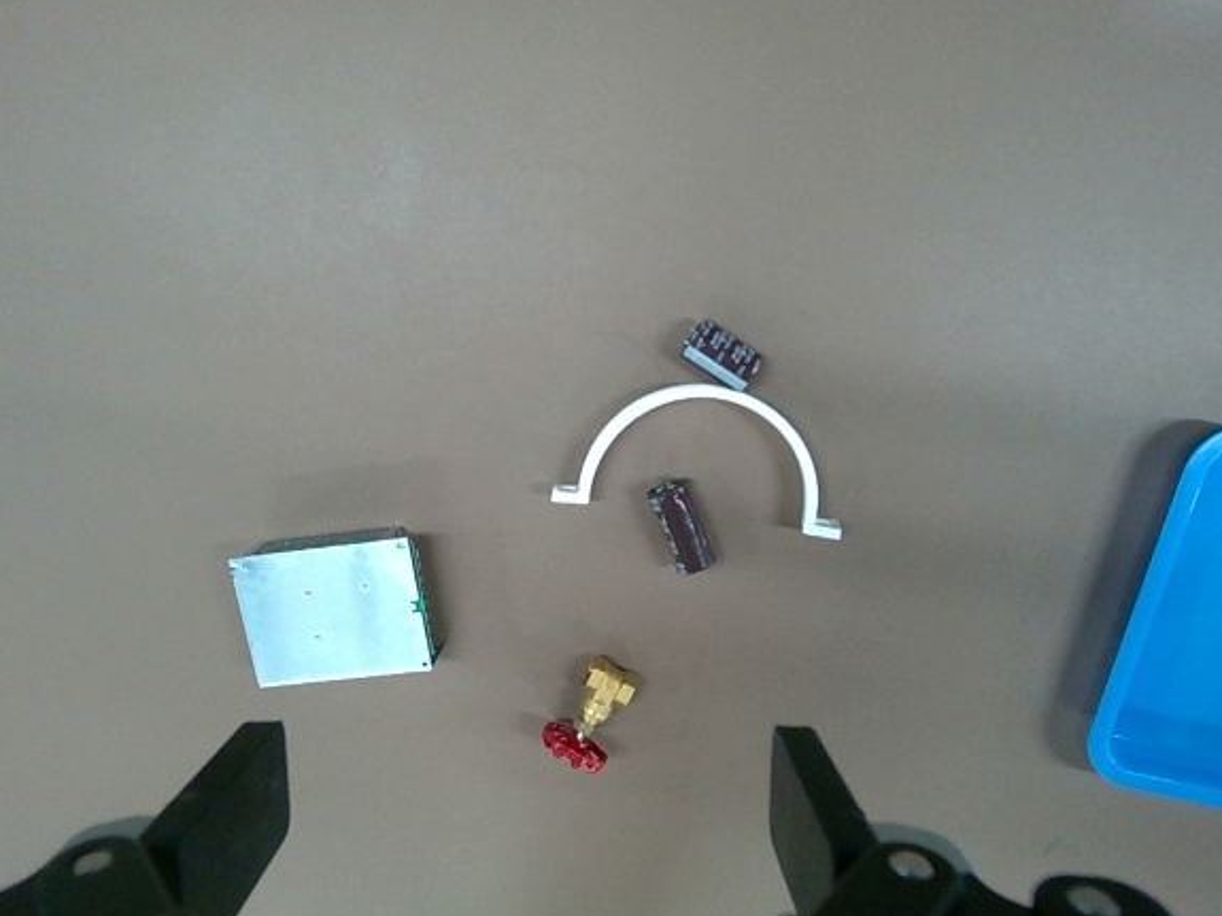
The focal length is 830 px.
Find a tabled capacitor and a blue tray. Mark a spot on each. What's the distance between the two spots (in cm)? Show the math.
Tabled capacitor: pixel (670, 498), depth ≈ 55.3 cm
Blue tray: pixel (1172, 736), depth ≈ 59.0 cm
Gap in the image plane ≈ 40.7 cm
Depth gap = 59.0 − 55.3 = 3.7 cm
Distance = √(gap in the image plane² + depth gap²) = √(40.7² + 3.7²) = 40.9 cm
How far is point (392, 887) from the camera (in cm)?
65.5
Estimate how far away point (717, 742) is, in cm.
61.6
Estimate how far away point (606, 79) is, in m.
0.531
